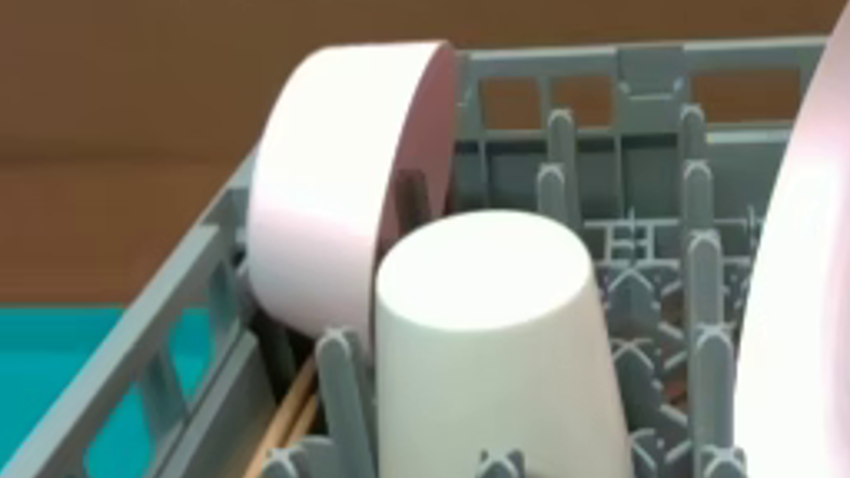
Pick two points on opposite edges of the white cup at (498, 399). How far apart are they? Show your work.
Physical size ≈ 6.4 cm
Edges: (379, 412), (617, 388)
Size in pixels = √((617 − 379)² + (412 − 388)²) = 239 px
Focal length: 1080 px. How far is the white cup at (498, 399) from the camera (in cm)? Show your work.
Distance from the camera = focal length × physical size ÷ size in pixels = 1080 × 6.4 ÷ 239 = 28.9 cm
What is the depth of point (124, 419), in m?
0.419
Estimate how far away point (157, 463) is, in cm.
30.5
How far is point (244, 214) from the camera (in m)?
0.372
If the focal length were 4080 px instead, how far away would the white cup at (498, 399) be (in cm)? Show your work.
Distance from the camera = focal length × physical size ÷ size in pixels = 4080 × 6.4 ÷ 239 = 109.3 cm
